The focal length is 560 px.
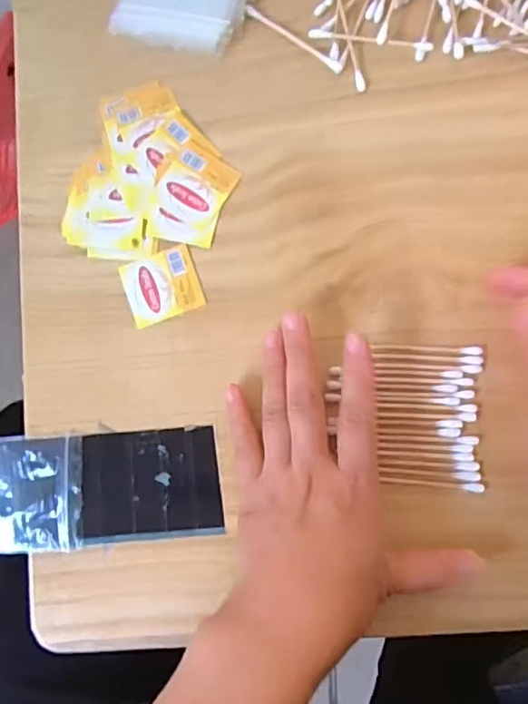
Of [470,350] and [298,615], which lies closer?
[298,615]

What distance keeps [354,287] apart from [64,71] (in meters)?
0.226

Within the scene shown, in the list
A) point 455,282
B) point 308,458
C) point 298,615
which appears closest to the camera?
point 298,615

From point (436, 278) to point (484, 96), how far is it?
0.363 ft

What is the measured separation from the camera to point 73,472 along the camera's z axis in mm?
322

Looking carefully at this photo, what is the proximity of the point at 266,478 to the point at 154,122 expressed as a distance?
22.0cm

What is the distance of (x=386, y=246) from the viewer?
31.9 centimetres

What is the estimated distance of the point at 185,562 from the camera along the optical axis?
30.9 cm

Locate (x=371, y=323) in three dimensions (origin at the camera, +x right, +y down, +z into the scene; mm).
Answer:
(60, -16, 314)

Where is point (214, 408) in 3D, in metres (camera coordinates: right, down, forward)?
(-0.028, 0.032, 0.320)

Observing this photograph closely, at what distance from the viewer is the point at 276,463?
0.941 ft

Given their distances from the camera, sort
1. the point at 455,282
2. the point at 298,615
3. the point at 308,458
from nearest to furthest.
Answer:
the point at 298,615 → the point at 308,458 → the point at 455,282

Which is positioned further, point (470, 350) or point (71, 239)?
point (71, 239)

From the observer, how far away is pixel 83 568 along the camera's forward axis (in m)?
0.317

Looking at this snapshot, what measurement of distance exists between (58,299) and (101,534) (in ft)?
0.455

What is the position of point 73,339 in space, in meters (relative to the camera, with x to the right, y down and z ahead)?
(-0.111, -0.007, 0.330)

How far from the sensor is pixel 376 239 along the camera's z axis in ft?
1.048

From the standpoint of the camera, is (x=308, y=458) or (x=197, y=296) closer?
(x=308, y=458)

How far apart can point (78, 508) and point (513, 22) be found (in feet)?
1.219

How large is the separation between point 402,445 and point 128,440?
0.153 meters

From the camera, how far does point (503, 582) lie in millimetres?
282

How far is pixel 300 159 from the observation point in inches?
12.99

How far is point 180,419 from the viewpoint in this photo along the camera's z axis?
0.322 m
